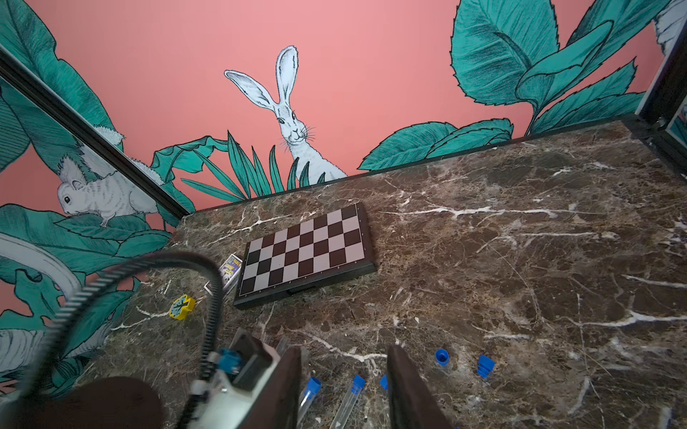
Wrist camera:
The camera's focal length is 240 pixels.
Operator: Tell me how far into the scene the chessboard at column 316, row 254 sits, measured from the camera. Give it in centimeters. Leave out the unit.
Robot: 45.8
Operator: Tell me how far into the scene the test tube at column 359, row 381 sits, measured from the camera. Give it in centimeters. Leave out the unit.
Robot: 31.8
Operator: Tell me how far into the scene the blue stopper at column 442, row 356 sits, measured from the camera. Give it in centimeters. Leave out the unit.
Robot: 30.4
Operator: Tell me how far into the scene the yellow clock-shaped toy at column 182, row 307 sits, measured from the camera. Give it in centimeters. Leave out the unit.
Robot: 52.6
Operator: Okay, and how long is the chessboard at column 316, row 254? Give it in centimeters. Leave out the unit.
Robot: 27.4
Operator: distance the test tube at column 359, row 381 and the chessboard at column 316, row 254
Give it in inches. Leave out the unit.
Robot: 8.3
